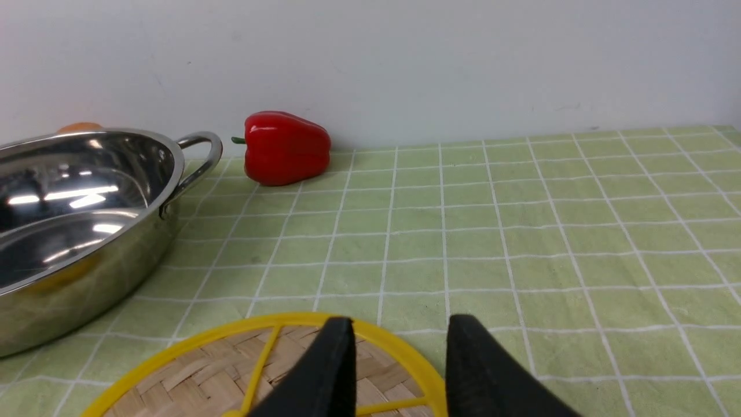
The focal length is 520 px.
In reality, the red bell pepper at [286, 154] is 0.08 metres wide.
